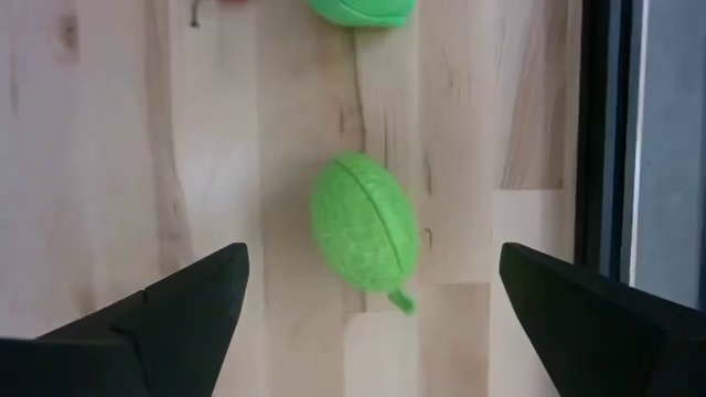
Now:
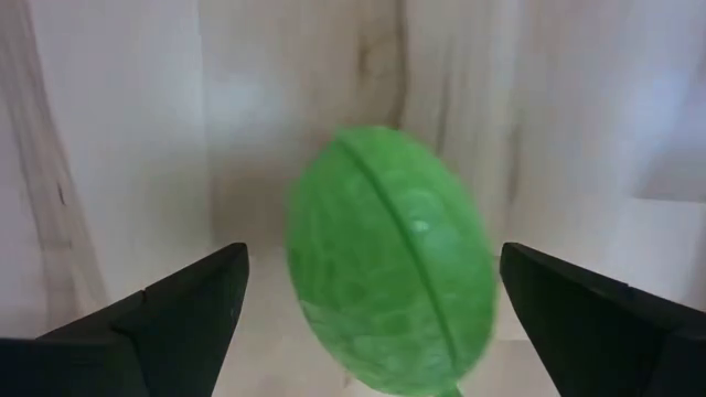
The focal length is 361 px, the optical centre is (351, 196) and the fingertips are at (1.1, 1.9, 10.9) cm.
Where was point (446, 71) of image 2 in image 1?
[385, 127]
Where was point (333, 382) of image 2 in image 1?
[334, 322]
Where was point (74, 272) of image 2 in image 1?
[177, 256]
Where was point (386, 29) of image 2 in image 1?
[352, 107]
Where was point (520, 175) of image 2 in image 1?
[432, 181]
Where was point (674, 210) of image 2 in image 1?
[522, 195]
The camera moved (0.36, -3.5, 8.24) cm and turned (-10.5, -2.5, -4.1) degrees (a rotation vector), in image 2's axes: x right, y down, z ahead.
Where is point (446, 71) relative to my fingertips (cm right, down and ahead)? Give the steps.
Match in image 1: (385, 127)
Lens distortion: small
Without the rotation = (385, 127) rotated by (10.5, 2.5, 4.1) degrees = (411, 58)
Disparity in x = 411 - 446 = -35 px
Pixels from centre = 411 - 351 = 60 px
Depth = (focal length * move right - pixels from centre * move ahead) / disparity = (361 * 0.36 - 60 * 8.24) / (-35) = (129.96 - 494.4) / (-35) = -364.44 / (-35) = 10.4 cm
Right of the camera = (x - centre x) * depth / focal length = (446 - 351) * 10.4 / 361 = 2.7 cm
Down from the camera = (y - centre y) * depth / focal length = (71 - 196) * 10.4 / 361 = -3.6 cm
From the fingertips = (right, down, depth) - fingertips = (2.7, -3.6, 10.4) - (1.1, 1.9, 10.9) = (1.6, -5.5, -0.5) cm
Would the fingertips close on that exact spot? no
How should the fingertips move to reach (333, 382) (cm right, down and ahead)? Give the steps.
Match in image 1: (334, 322)
Lens distortion: small
Without the rotation = (334, 322) rotated by (10.5, 2.5, 4.1) degrees = (344, 251)
Disparity in y = 251 - 382 = -131 px
Pixels from centre = 251 - 196 = 55 px
Depth = (focal length * move down - pixels from centre * move ahead) / disparity = (361 * (-3.5) - 55 * 8.24) / (-131) = (-1263.5 - 453.2) / (-131) = -1716.7 / (-131) = 13.1 cm
Right of the camera = (x - centre x) * depth / focal length = (333 - 351) * 13.1 / 361 = -0.7 cm
Down from the camera = (y - centre y) * depth / focal length = (382 - 196) * 13.1 / 361 = 6.7 cm
From the fingertips = (right, down, depth) - fingertips = (-0.7, 6.7, 13.1) - (1.1, 1.9, 10.9) = (-1.8, 4.8, 2.2) cm
Would the fingertips close on that exact spot? no
